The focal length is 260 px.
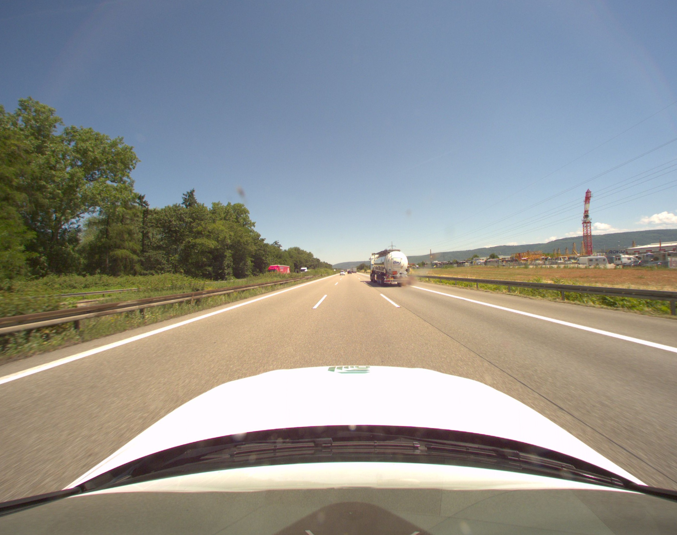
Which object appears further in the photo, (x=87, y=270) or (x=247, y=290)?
(x=87, y=270)

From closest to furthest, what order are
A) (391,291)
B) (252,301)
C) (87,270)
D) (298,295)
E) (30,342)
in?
(30,342), (252,301), (298,295), (391,291), (87,270)

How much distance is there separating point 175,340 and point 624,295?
14236mm

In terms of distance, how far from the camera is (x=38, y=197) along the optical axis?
3490 centimetres

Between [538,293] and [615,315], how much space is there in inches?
330

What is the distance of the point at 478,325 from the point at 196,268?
62143mm

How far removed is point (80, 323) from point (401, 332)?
26.7 feet

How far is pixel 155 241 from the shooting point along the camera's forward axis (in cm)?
5220

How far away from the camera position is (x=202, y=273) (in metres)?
60.9

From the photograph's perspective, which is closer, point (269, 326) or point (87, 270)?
point (269, 326)

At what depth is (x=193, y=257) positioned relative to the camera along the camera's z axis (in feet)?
178

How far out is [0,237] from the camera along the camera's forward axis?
859 inches

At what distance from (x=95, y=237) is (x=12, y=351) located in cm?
6566

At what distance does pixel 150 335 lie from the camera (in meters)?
6.60

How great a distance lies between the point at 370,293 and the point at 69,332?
13919 mm

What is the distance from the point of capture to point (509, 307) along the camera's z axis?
9.62 m

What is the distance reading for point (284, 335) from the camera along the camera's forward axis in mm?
6254

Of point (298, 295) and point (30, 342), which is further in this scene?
point (298, 295)

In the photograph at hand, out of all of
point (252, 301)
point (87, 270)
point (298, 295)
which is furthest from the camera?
point (87, 270)

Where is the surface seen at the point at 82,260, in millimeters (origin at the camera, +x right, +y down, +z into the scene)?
(-41929, -1039, 43600)

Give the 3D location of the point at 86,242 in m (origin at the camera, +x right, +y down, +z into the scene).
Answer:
(-51.33, -4.96, 54.24)

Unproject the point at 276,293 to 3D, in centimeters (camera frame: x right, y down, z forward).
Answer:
(-444, 184, 1886)

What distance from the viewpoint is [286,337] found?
603 cm
